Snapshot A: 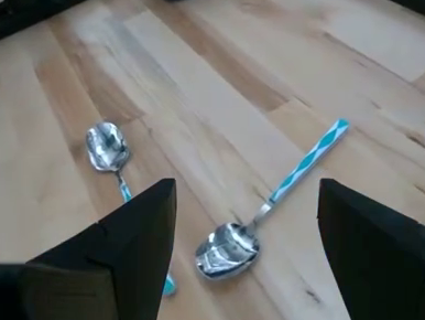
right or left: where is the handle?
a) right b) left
a) right
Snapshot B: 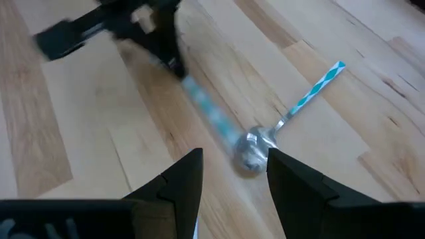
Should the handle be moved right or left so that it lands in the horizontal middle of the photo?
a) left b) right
a) left
